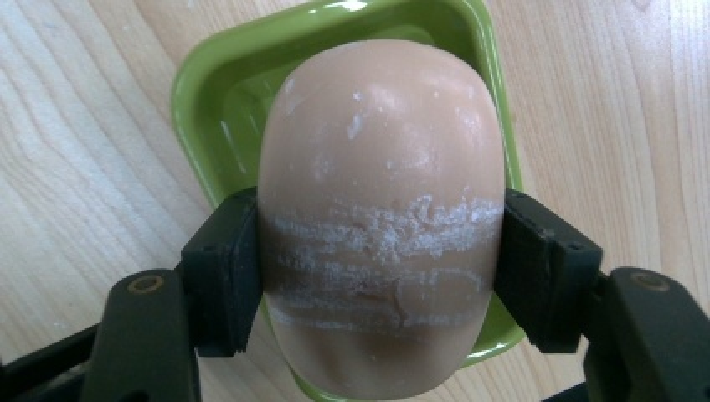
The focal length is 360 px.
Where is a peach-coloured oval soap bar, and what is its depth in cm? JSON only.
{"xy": [380, 170], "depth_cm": 7.2}
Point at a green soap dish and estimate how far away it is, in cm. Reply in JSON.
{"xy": [235, 71], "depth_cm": 10.2}
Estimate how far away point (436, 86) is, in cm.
7.2
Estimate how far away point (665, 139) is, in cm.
15.3
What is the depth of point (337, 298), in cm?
8.0
